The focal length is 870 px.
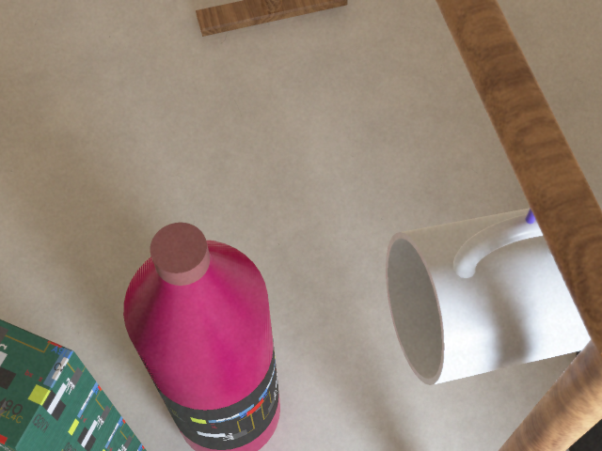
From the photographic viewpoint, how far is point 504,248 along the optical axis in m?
0.39

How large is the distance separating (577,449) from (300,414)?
229 mm

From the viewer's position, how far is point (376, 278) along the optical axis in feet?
2.58

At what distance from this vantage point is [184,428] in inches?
25.59

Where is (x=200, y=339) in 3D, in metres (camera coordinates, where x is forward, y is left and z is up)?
(0.493, 0.057, -0.065)

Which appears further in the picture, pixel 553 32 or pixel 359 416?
pixel 553 32

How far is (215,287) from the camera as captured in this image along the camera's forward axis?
0.48m

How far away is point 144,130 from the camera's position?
86.5 centimetres

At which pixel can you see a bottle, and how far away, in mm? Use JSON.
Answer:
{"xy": [206, 339], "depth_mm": 494}

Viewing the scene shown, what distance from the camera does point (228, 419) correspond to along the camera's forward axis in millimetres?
604

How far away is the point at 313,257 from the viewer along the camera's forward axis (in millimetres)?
798

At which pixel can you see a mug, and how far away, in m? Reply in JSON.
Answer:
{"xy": [478, 298], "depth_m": 0.382}

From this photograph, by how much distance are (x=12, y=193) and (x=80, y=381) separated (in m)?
0.41

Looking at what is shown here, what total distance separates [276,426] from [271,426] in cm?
2.4

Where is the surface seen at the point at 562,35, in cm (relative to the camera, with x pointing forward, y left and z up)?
(91.6, -27.7, 20.2)

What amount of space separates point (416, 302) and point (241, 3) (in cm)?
56.3

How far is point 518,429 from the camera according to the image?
0.41m
